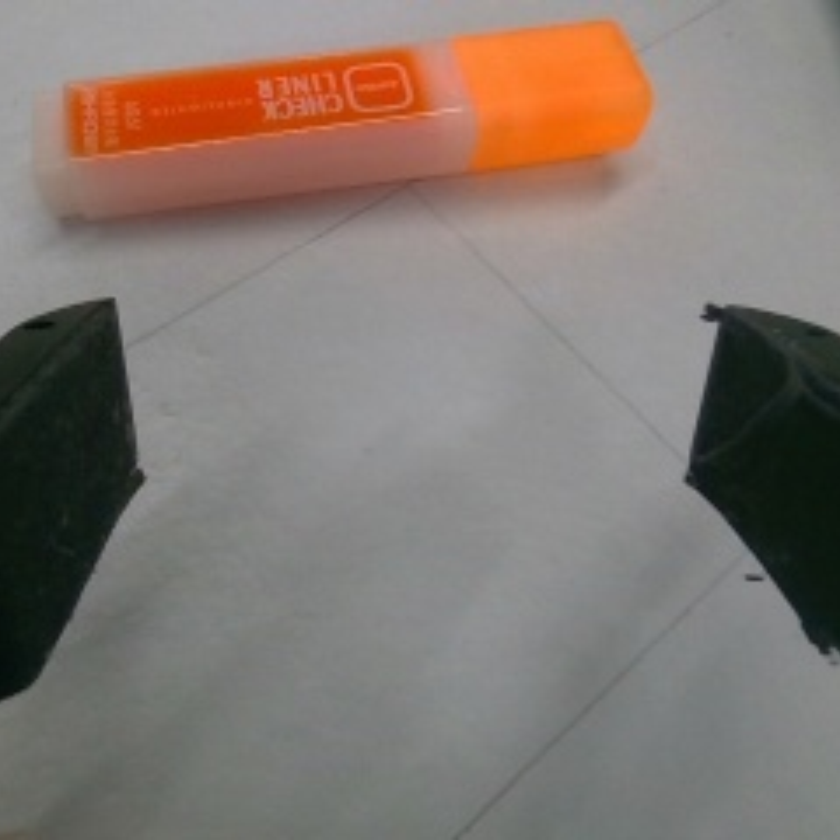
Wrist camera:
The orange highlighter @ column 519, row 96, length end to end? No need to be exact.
around 0.11 metres
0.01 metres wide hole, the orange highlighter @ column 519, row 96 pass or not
no
